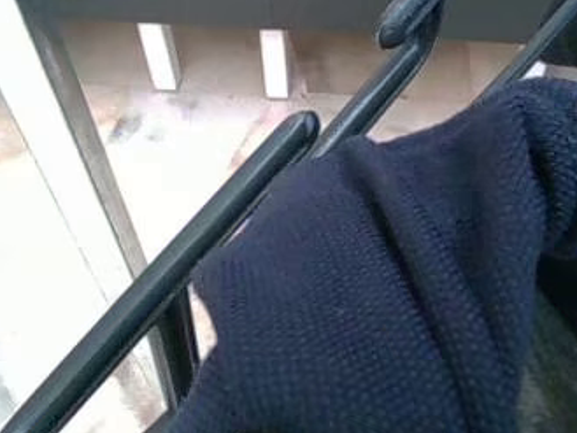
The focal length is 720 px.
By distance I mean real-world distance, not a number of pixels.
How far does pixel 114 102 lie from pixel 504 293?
1.172 m

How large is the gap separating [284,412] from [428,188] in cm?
2.5

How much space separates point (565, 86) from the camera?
0.231 feet

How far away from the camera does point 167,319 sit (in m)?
0.109

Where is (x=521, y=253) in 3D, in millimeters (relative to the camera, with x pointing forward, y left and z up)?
(61, -20, -3)

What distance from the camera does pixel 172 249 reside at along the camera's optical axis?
0.348 ft

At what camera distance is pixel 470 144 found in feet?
0.228

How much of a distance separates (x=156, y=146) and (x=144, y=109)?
89 millimetres

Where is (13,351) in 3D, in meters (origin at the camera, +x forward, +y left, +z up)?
(0.904, 0.334, -0.164)

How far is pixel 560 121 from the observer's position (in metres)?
0.066

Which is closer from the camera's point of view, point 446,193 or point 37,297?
point 446,193

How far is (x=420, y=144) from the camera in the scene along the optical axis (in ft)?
0.243

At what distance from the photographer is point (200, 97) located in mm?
1170

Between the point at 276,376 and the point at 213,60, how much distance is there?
1.205 meters

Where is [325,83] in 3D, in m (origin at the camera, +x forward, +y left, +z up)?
(1.171, -0.064, 0.222)

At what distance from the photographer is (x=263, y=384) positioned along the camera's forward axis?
0.201 feet

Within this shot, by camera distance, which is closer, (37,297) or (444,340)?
(444,340)

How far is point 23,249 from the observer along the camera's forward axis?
99.8cm

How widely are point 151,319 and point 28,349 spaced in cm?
86.1

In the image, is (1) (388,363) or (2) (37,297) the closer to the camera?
(1) (388,363)
